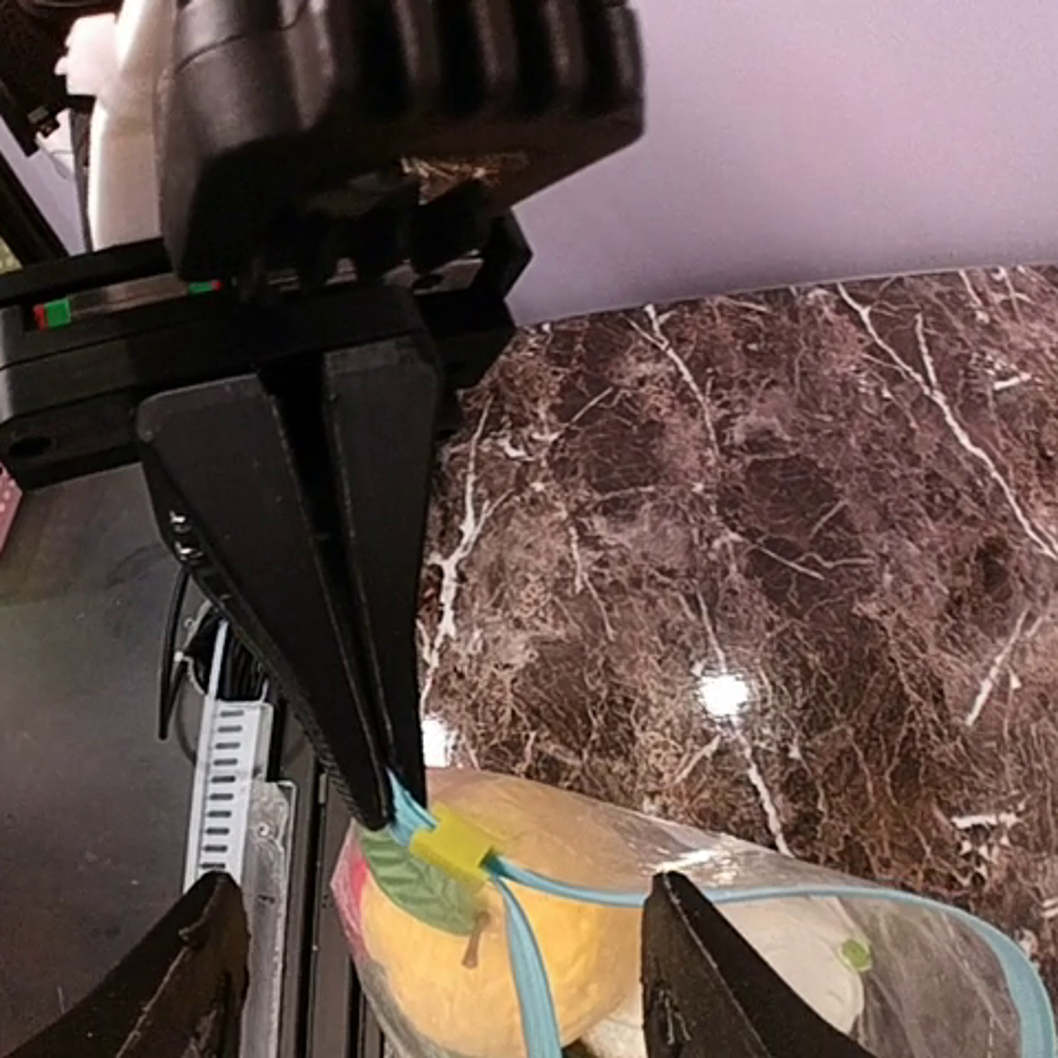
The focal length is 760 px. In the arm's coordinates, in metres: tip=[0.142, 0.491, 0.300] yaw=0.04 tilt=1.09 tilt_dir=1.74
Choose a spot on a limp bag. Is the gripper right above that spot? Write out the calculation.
Limp bag: at (911, 975)
Spot straight below the gripper: (591, 978)
Offset right in the image ~ 0.157 m
Offset up in the image ~ -0.024 m
Image right, in the arm's axes = (cos(yaw), sin(yaw)) = (cos(0.04), sin(0.04)) = (0.999, 0.040)
Image up, in the arm's axes = (-sin(yaw), cos(yaw)) = (-0.040, 0.999)
Move = offset right * image right + offset up * image up = 0.157 * (0.999, 0.040) + (-0.024) * (-0.040, 0.999) = (0.158, -0.018) m
Goal = tip + move = (0.142, 0.491) + (0.158, -0.018) = (0.300, 0.473) m
Length of the move = sqrt(0.158**2 + (-0.018)**2) = 0.159 m
Lined up (within 0.02 m)? 0.159 >= 0.02, so no
